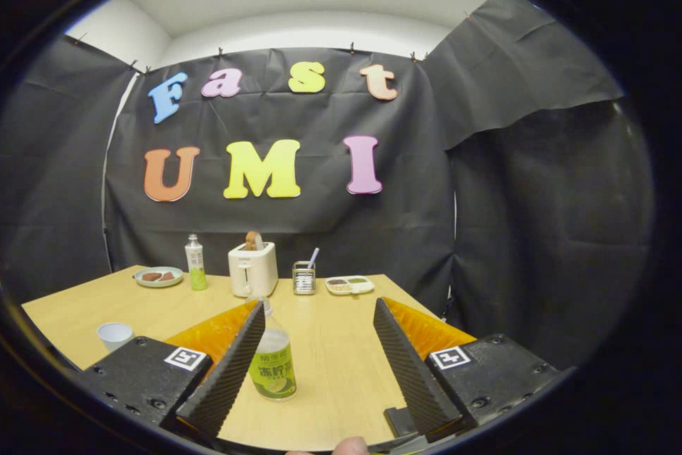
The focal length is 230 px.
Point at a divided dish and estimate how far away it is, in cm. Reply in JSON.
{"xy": [349, 285], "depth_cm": 71.9}
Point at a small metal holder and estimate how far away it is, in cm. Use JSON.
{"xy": [304, 278], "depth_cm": 71.6}
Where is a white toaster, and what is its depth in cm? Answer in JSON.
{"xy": [252, 268], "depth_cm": 62.4}
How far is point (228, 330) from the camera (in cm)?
10.0
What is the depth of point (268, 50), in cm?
94.8
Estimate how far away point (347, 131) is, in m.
0.971
